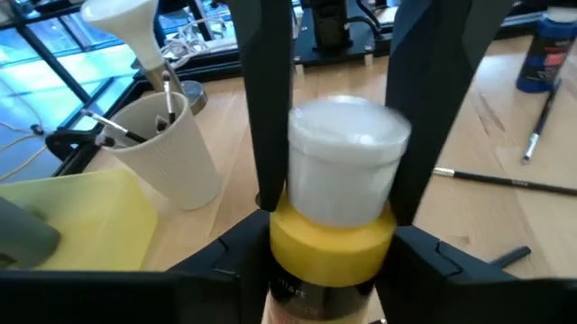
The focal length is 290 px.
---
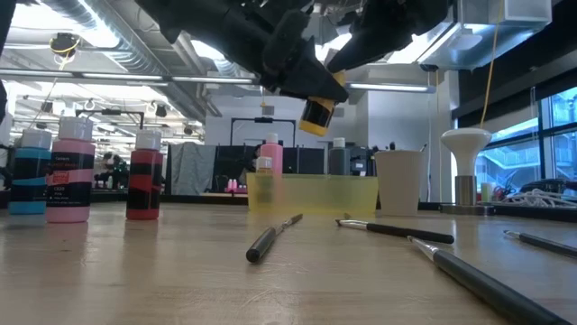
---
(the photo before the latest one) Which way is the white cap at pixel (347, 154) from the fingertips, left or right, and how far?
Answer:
right 0.1 cm
